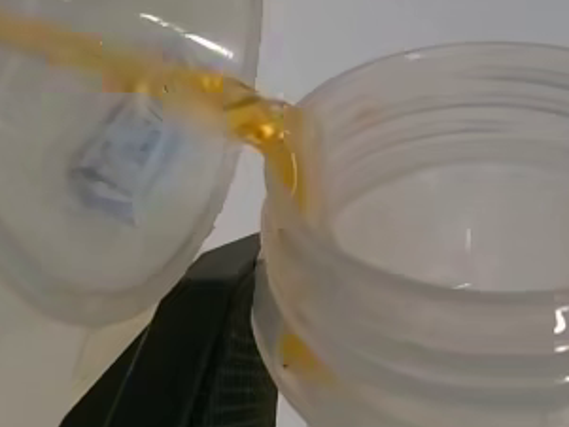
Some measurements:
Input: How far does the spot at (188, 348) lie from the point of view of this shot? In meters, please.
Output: 0.071
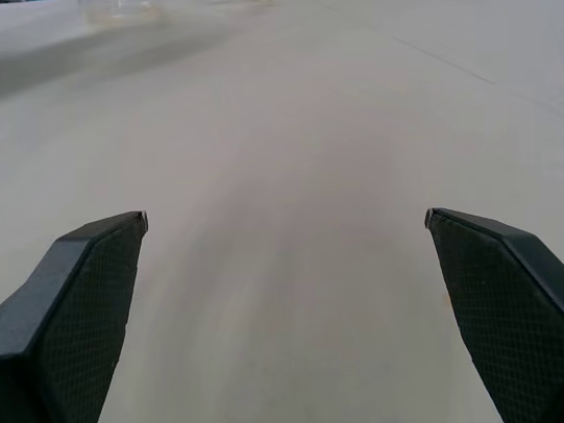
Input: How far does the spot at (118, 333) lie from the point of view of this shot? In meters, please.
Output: 0.080
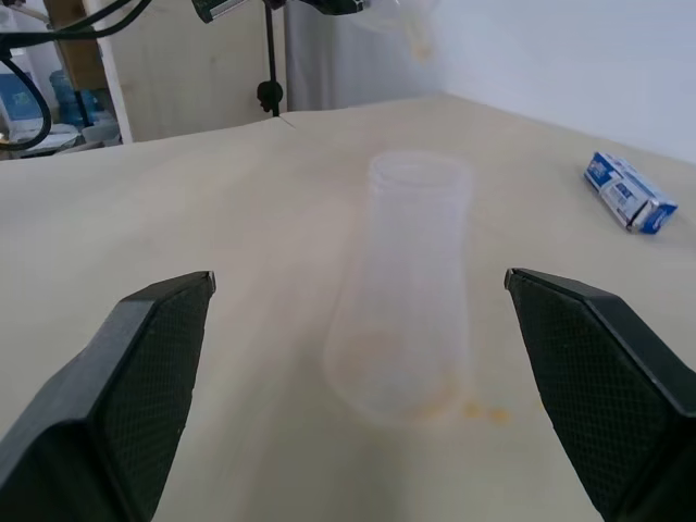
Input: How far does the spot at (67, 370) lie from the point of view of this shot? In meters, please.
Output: 0.061
